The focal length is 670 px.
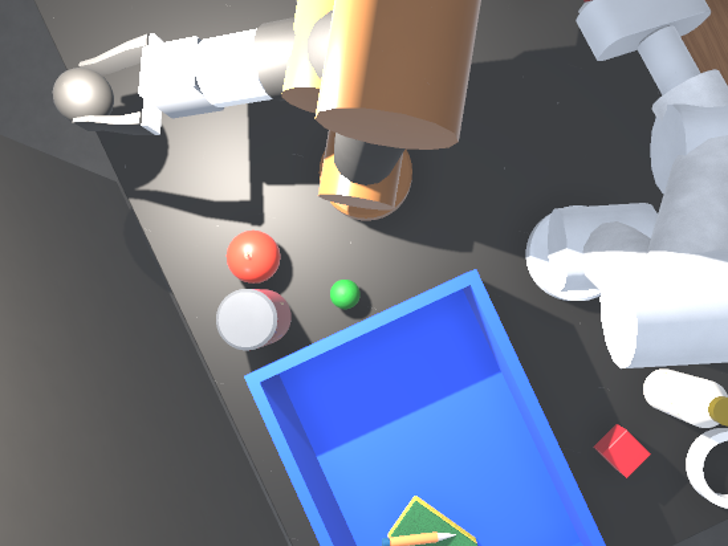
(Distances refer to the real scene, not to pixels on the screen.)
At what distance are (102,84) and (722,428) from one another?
860 millimetres

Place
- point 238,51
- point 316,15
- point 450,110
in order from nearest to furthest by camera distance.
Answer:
point 450,110 → point 316,15 → point 238,51

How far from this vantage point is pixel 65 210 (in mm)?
1453

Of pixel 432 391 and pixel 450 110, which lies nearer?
pixel 450 110

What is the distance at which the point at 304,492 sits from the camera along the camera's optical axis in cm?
78.7

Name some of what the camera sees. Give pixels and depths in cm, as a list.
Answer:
- can (252,318): 80.8 cm
- cube (622,449): 84.4 cm
- bottle (691,399): 75.3 cm

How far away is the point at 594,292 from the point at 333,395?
369 millimetres

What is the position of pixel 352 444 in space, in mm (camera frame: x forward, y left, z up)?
(902, 16, -230)

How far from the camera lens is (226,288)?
0.922 meters

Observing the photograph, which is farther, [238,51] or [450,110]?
[238,51]

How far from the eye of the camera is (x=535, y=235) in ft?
2.853

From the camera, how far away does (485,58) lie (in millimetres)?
914

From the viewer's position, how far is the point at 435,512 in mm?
877

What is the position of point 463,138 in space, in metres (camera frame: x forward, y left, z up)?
(0.912, -0.135, 0.182)

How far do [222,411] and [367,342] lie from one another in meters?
1.008

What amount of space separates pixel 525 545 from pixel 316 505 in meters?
0.300

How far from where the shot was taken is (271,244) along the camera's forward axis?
2.860 ft

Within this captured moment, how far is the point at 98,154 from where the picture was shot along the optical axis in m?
1.867
